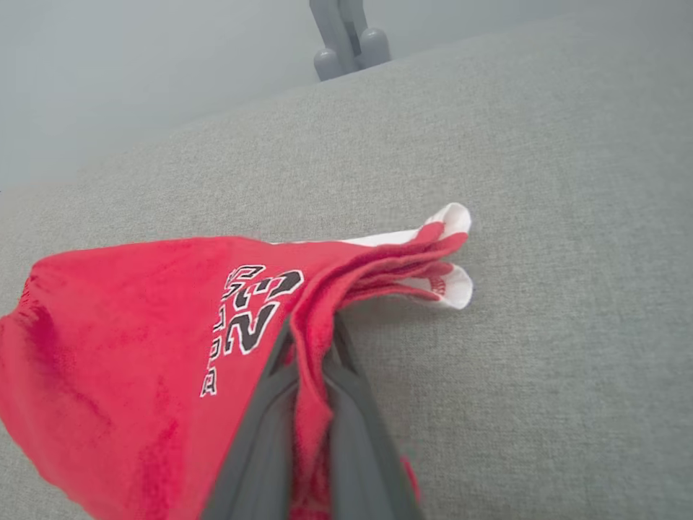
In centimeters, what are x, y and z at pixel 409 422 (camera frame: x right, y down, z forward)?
(2.7, 7.0, 15.1)

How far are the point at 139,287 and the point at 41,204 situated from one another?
28.1cm

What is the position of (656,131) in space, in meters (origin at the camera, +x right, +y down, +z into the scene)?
(0.153, -0.064, 0.192)

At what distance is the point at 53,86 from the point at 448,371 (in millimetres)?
792

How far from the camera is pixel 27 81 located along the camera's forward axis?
22.66 inches

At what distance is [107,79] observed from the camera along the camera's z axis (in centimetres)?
57.8

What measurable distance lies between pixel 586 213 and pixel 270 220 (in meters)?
0.172

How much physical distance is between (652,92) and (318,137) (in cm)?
19.3

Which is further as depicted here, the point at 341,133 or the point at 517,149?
the point at 341,133

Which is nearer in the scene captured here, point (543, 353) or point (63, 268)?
point (543, 353)

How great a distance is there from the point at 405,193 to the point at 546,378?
0.119 meters

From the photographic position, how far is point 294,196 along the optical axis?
240mm

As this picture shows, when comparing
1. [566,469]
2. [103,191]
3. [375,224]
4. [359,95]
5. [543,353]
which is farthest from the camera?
[103,191]

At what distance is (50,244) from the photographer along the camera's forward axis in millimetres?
308

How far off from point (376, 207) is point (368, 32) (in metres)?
0.435

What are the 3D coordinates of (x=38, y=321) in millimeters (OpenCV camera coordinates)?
(-205, 40, 210)

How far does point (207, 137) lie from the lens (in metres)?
0.325

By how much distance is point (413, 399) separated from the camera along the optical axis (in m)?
0.155

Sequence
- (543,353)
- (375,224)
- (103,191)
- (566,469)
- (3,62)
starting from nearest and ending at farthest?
(566,469), (543,353), (375,224), (103,191), (3,62)

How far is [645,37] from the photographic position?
23.0 cm

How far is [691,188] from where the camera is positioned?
0.562ft

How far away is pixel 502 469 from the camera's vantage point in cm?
13.6

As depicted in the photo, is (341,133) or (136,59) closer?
(341,133)
